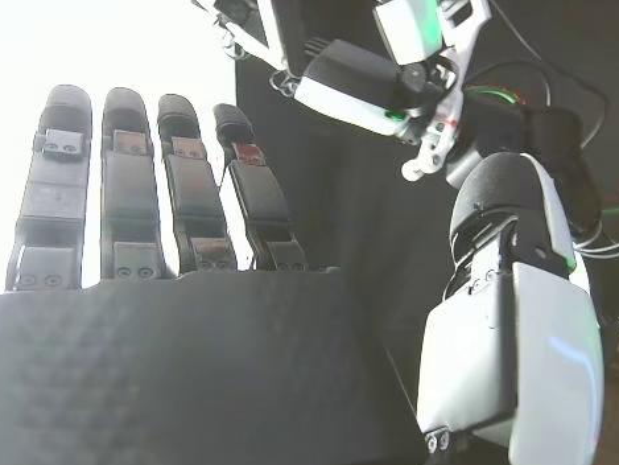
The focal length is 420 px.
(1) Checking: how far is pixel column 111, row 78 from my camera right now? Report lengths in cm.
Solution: I'd estimate 51.1 cm.
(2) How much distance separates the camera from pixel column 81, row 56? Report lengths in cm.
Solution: Estimated at 47.1 cm.
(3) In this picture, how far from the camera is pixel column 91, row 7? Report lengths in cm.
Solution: Around 47.1 cm.
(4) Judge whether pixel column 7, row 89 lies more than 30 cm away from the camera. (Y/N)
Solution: Y
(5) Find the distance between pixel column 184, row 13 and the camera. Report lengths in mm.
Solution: About 594 mm from the camera.
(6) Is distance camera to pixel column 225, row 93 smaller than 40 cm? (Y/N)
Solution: N
